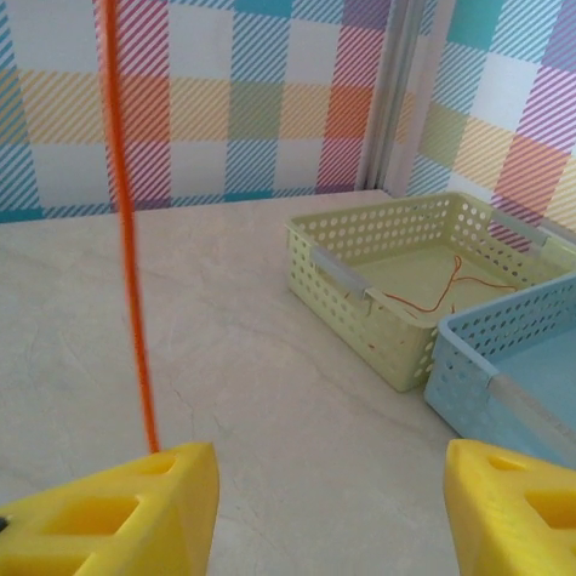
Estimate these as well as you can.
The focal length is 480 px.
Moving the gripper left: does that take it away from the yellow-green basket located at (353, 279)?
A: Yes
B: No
A
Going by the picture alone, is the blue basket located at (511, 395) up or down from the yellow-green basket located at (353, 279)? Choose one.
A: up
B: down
B
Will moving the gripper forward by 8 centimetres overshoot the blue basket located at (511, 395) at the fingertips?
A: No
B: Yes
A
